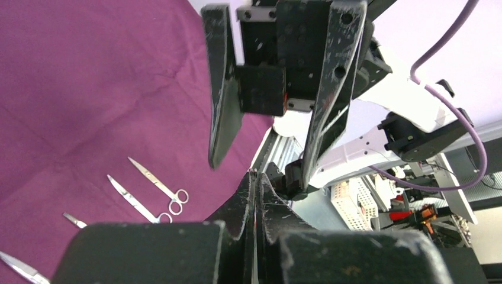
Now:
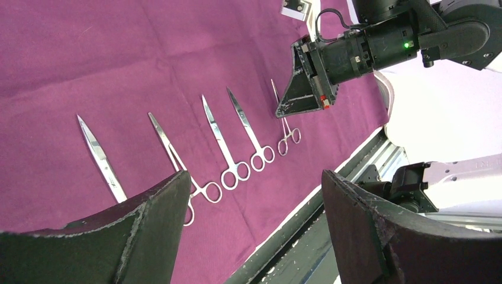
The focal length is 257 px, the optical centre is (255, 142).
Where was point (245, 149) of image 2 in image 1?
[162, 202]
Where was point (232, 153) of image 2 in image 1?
[151, 210]
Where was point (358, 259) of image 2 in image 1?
on the gripper
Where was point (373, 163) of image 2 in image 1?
[272, 160]
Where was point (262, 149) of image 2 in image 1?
[176, 194]
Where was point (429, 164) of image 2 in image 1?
[304, 156]
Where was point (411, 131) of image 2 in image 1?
[293, 123]
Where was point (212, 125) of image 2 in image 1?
[125, 196]
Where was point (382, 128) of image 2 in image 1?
[271, 128]
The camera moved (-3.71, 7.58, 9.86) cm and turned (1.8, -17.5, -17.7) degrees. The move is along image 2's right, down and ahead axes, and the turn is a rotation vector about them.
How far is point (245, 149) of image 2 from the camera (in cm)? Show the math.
Match in image 1: (162, 202)
Lens distortion: small
Corrected for the turn = (162, 202) rotated by (-1.8, 17.5, 17.7) degrees = (229, 188)
Disparity in y = 188 - 149 = 39 px
Pixels from centre = 188 - 142 = 46 px
Depth = (focal length * move down - pixels from centre * move ahead) / disparity = (257 * 7.58 - 46 * 9.86) / 39 = (1948.06 - 453.56) / 39 = 1494.5 / 39 = 38.3 cm
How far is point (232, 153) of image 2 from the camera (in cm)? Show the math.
Match in image 1: (151, 210)
Lens distortion: small
Corrected for the turn = (151, 210) rotated by (-1.8, 17.5, 17.7) degrees = (218, 192)
Disparity in y = 192 - 153 = 39 px
Pixels from centre = 192 - 142 = 50 px
Depth = (focal length * move down - pixels from centre * move ahead) / disparity = (257 * 7.58 - 50 * 9.86) / 39 = (1948.06 - 493) / 39 = 1455.06 / 39 = 37.3 cm
